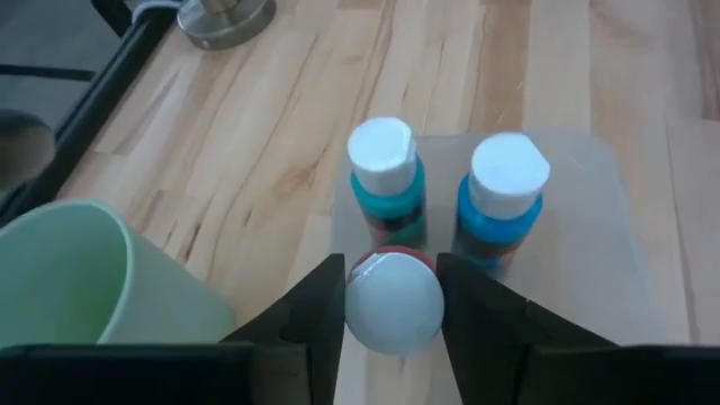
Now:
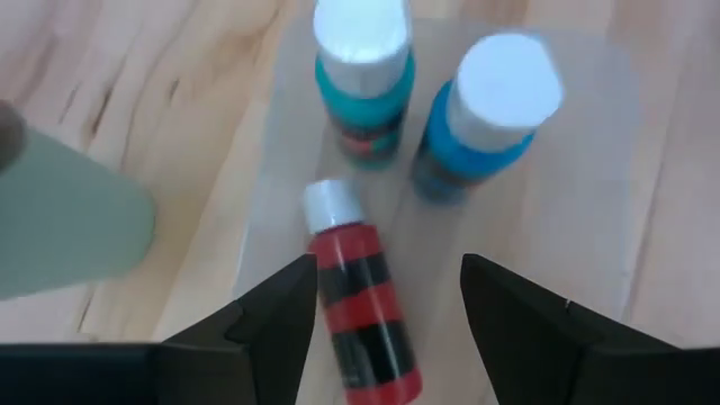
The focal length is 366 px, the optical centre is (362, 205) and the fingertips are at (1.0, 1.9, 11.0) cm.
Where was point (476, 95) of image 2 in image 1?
[488, 176]
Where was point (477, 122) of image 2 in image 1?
[494, 195]
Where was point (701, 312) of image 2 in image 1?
out of view
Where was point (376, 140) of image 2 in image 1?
[404, 228]
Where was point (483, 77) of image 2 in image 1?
[489, 163]
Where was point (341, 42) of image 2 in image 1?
[367, 158]
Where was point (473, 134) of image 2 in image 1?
[493, 206]
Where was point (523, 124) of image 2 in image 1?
[528, 189]
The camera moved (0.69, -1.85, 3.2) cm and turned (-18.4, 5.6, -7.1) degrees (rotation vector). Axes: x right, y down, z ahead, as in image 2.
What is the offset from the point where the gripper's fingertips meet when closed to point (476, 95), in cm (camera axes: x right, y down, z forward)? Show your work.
Same point in image 1: (488, 176)
Lens distortion: small
Corrected for the turn = (488, 176) rotated by (18.4, -5.6, 7.1) degrees = (467, 68)
Shift in y = 68 - 95 = -27 px
Pixels from centre = 68 - 205 = -137 px
Depth = (focal length * move down - pixels from centre * move ahead) / shift = (366 * (-1.85) - (-137) * 3.2) / (-27) = (-677.1 - (-438.4)) / (-27) = -238.7 / (-27) = 8.8 cm
Right of the camera = (x - centre x) * depth / focal length = (476 - 362) * 8.8 / 366 = 2.7 cm
Down from the camera = (y - centre y) * depth / focal length = (95 - 205) * 8.8 / 366 = -2.6 cm
Offset = (right, down, depth) - fingertips = (2.7, -2.6, 8.8) - (1.0, 1.9, 11.0) = (1.7, -4.5, -2.2) cm
Between the fingers? no
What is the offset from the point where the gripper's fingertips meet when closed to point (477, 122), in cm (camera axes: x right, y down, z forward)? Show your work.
Same point in image 1: (494, 195)
Lens distortion: small
Corrected for the turn = (494, 195) rotated by (18.4, -5.6, 7.1) degrees = (468, 90)
Shift in y = 90 - 122 = -32 px
Pixels from centre = 90 - 205 = -115 px
Depth = (focal length * move down - pixels from centre * move ahead) / shift = (366 * (-1.85) - (-115) * 3.2) / (-32) = (-677.1 - (-368)) / (-32) = -309.1 / (-32) = 9.7 cm
Right of the camera = (x - centre x) * depth / focal length = (477 - 362) * 9.7 / 366 = 3.0 cm
Down from the camera = (y - centre y) * depth / focal length = (122 - 205) * 9.7 / 366 = -2.2 cm
Offset = (right, down, depth) - fingertips = (3.0, -2.2, 9.7) - (1.0, 1.9, 11.0) = (2.0, -4.1, -1.3) cm
Between the fingers? no
